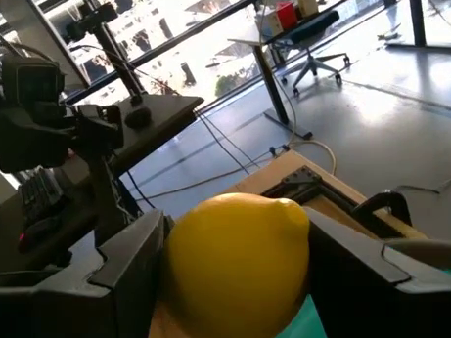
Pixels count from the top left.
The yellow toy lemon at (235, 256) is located 3.1cm from the end effector's fingertips.
